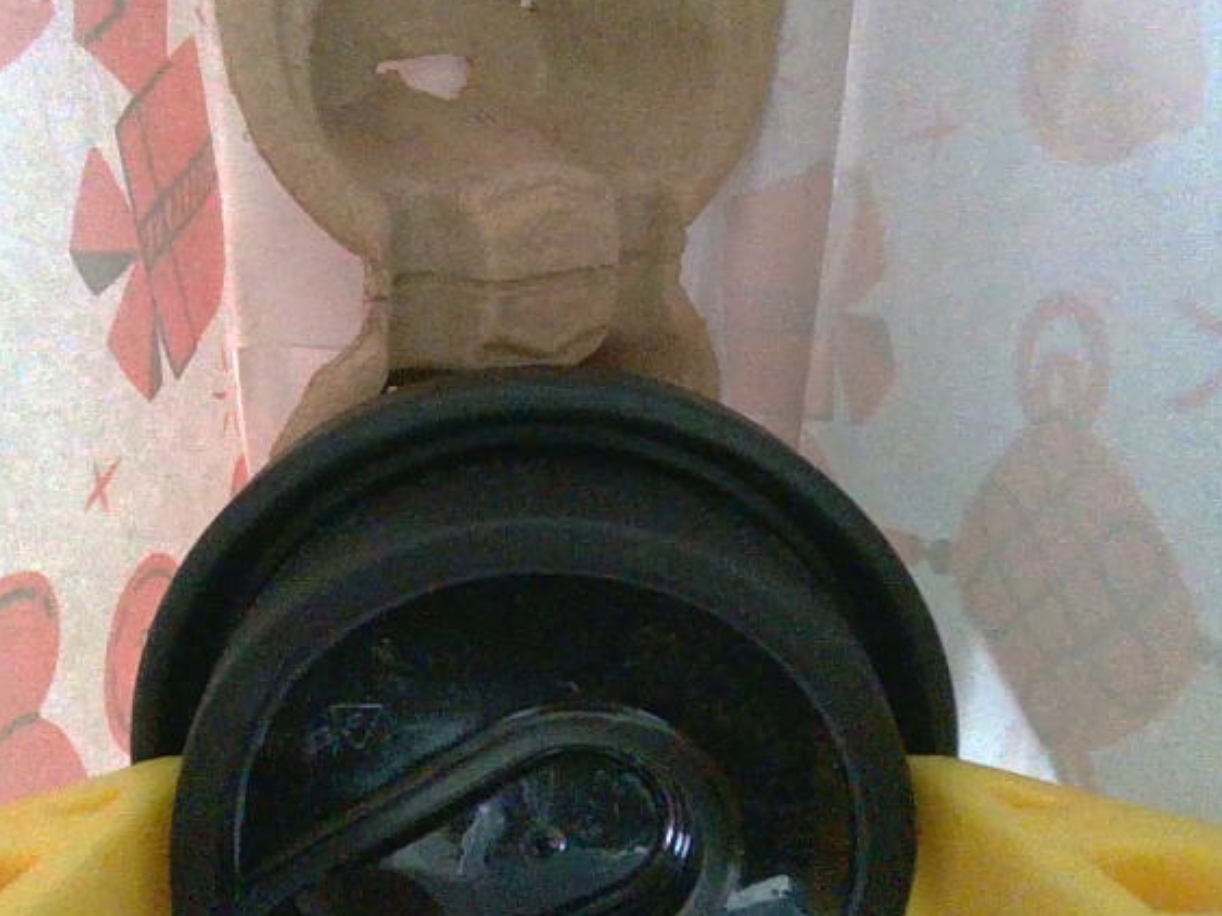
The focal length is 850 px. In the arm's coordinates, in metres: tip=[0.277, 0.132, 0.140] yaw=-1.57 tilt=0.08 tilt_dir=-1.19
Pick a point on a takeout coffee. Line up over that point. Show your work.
Takeout coffee: pixel (548, 691)
Going straight down, the gripper lands at: (552, 797)
Offset right in the image ≈ -0.001 m
Offset up in the image ≈ 0.019 m
Image right, in the arm's axes = (cos(yaw), sin(yaw)) = (cos(-1.57), sin(-1.57)) = (0.001, -1.000)
Image up, in the arm's axes = (-sin(yaw), cos(yaw)) = (1.000, 0.001)
Move = offset right × image right + offset up × image up = -0.001 × (0.001, -1.000) + 0.019 × (1.000, 0.001) = (0.019, 0.001) m
Target = tip + move = (0.277, 0.132) + (0.019, 0.001) = (0.296, 0.133) m
Distance to move = √(0.019² + 0.001²) = 0.019 m
Lined up before the move (within 0.02 m)? 0.019 < 0.02, so yes
